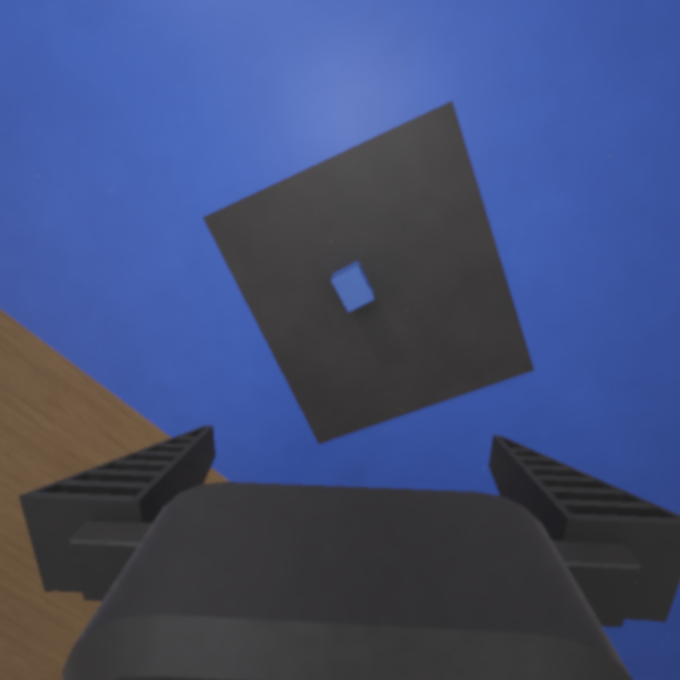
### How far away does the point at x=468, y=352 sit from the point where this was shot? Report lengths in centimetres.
40.9

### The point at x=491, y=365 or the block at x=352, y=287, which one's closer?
block at x=352, y=287

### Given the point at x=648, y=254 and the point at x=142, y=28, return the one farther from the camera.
point at x=648, y=254

